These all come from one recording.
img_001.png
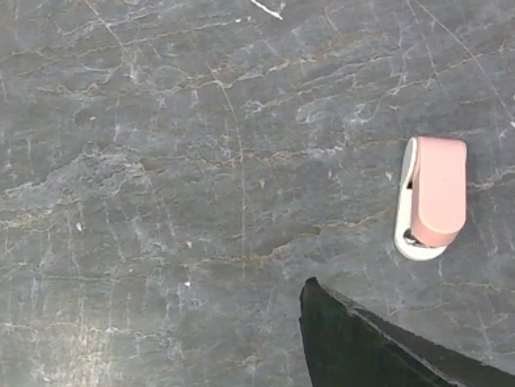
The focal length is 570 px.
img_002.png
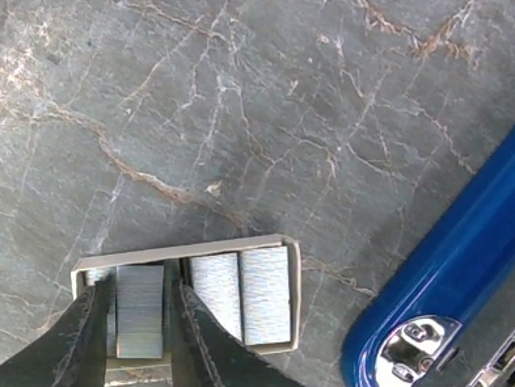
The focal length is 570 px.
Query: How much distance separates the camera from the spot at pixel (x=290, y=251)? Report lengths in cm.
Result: 15.0
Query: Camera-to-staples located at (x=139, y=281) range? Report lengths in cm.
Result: 14.7
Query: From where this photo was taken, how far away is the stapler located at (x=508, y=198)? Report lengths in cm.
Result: 16.0
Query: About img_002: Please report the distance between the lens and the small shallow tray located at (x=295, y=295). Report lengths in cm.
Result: 15.4
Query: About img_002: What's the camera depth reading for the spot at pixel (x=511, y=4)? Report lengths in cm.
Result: 16.2
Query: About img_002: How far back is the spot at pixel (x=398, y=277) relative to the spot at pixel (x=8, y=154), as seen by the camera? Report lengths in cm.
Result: 2.2
